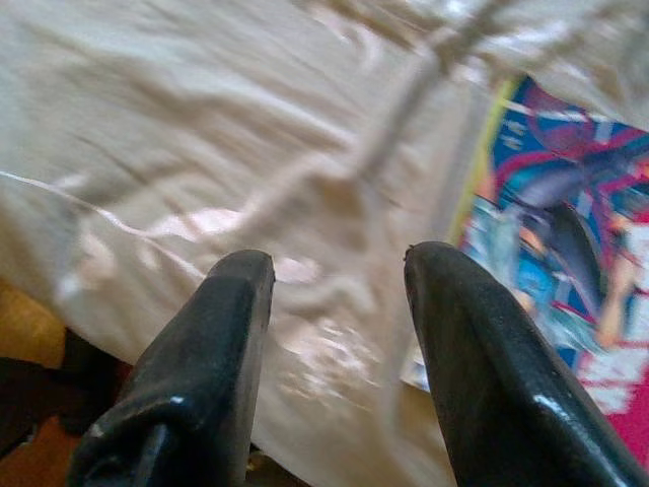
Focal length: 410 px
Input: Pixel (330,381) is how far from the camera?
Output: About 25.0 cm
Input: Which lies at a shorter distance from the camera: pixel (236,110) or pixel (230,339)?
Output: Pixel (230,339)
Input: Tell me the distance from the viewpoint to pixel (90,135).
Output: About 25.7 cm
Input: the depth at pixel (582,158)?
Output: About 26.2 cm
Input: In the actual world, pixel (488,42) is how far from pixel (230,339)?
Output: About 29.7 cm
Input: How far is pixel (233,20) from me, looking through this camera?
Output: About 27.2 cm
Input: Work out how far pixel (488,42) is from the camera's viewpoint.
Output: About 27.9 cm
Input: Taking depth into account, what's the distance between pixel (330,381) and pixel (582,158)?
Output: About 21.7 cm
